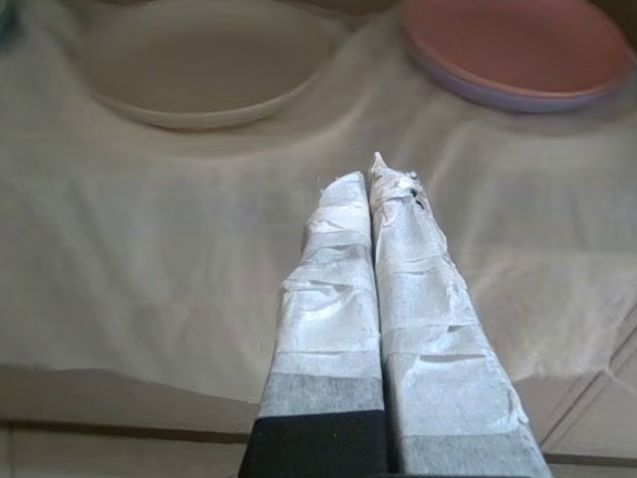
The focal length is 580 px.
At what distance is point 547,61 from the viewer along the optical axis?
49.6 centimetres

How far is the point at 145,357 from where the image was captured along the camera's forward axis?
523 mm

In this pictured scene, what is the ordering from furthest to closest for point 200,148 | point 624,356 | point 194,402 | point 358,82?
1. point 194,402
2. point 624,356
3. point 358,82
4. point 200,148

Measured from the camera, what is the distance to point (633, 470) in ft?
2.46

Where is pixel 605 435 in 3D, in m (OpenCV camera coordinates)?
(0.349, 0.238, 0.701)

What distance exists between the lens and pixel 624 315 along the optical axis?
0.51 metres

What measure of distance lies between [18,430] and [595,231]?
0.70 metres

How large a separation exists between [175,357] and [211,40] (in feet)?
0.93

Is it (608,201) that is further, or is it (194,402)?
(194,402)

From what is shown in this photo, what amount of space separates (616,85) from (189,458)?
0.62 metres

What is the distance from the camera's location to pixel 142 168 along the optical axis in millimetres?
391

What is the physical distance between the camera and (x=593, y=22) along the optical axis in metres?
0.52

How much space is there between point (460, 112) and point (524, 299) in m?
0.17

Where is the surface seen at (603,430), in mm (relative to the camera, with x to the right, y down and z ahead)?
(341, 228, 689)

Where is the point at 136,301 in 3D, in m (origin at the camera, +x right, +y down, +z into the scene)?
(-0.144, 0.050, 0.462)

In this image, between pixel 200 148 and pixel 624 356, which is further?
pixel 624 356

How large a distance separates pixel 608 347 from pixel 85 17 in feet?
1.89

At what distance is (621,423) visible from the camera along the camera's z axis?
0.68 metres

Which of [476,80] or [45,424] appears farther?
[45,424]

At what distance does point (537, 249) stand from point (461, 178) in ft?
0.29

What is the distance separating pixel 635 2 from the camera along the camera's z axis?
0.54m

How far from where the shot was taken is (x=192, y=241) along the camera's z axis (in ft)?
1.37

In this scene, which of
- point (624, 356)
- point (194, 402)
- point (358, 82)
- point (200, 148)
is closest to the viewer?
point (200, 148)
